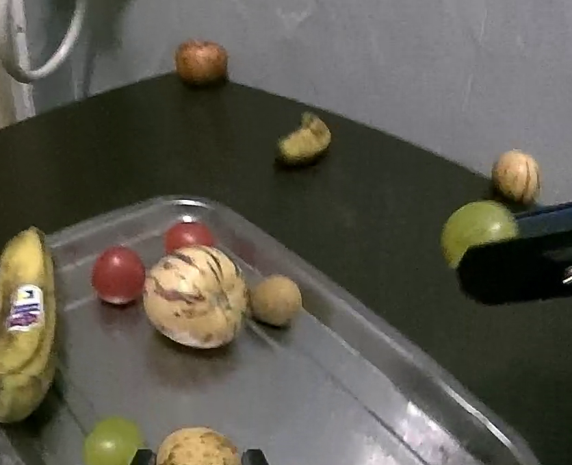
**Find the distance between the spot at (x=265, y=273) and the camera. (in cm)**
Roughly 31.9 cm from the viewpoint.

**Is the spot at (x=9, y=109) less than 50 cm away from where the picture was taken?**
no

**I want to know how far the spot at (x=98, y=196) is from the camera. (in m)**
Approximately 0.376 m.

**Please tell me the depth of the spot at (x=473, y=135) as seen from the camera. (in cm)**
Approximately 52.7 cm.

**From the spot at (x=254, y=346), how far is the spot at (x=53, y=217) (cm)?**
Approximately 18.7 cm.

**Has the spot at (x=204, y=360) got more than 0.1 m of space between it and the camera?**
yes

